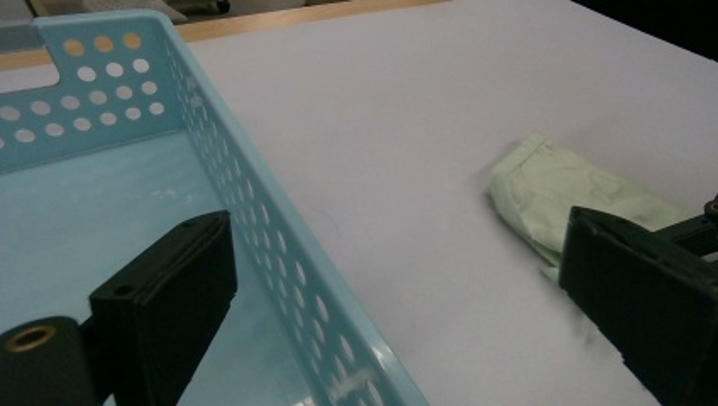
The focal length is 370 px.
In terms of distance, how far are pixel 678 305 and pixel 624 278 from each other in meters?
0.010

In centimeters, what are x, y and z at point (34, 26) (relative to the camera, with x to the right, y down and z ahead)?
(-17.4, -9.5, 19.6)

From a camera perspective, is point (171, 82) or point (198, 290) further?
point (171, 82)

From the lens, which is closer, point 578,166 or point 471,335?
point 471,335

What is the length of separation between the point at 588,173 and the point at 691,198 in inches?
3.49

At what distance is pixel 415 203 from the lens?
24.7 cm

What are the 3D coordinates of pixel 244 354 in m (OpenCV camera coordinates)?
(-0.053, 0.070, 0.171)

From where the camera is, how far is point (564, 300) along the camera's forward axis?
8.15 inches

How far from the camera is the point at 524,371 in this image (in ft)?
0.585

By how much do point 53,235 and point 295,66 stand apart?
0.241 m

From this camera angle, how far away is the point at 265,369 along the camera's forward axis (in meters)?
0.167

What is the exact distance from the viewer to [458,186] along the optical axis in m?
0.262

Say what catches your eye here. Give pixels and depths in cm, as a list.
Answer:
- cloth (563, 181): 25.5 cm

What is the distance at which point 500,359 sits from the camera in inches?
7.15

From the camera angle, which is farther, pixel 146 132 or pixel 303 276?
pixel 146 132

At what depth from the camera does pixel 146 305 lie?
60mm

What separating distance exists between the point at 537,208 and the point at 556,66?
0.257 meters

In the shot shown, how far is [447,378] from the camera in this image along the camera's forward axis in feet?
0.569
